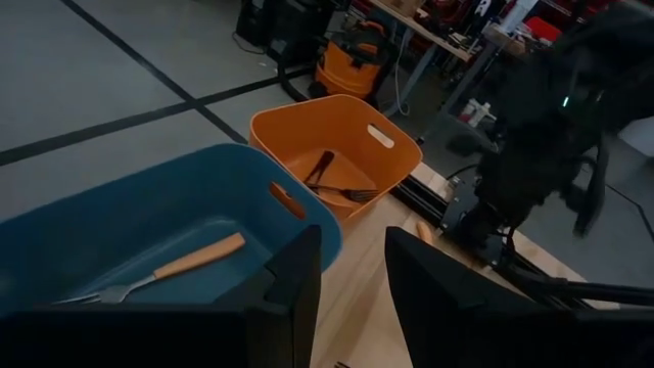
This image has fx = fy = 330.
pixel [20, 127] camera depth: 1.39 meters
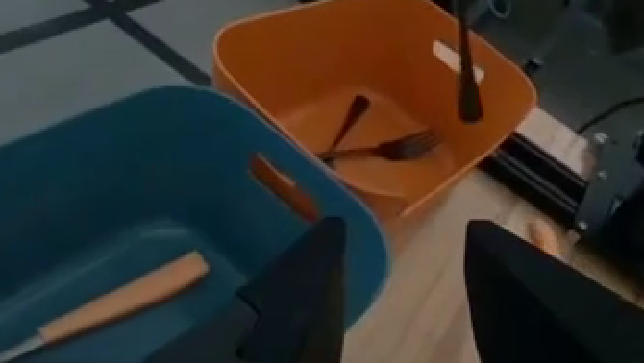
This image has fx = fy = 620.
pixel [200, 141] camera depth: 0.41 meters
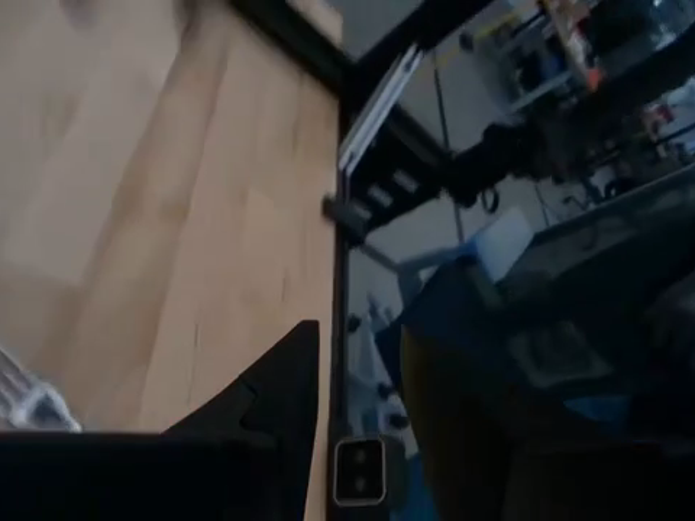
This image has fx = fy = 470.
pixel [41, 201] camera depth: 0.26 meters
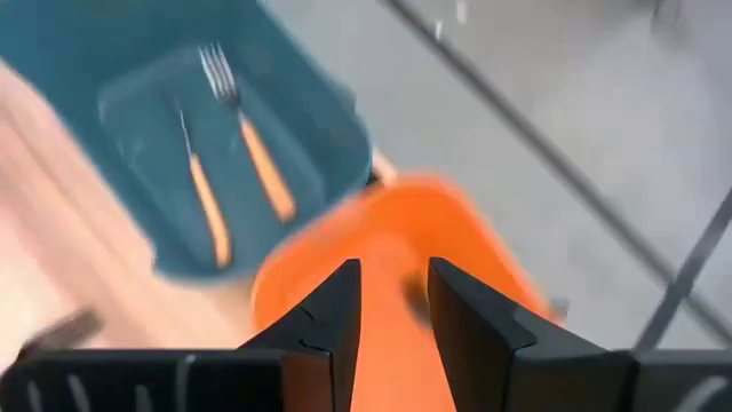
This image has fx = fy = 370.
pixel [502, 151] camera depth: 1.50 meters
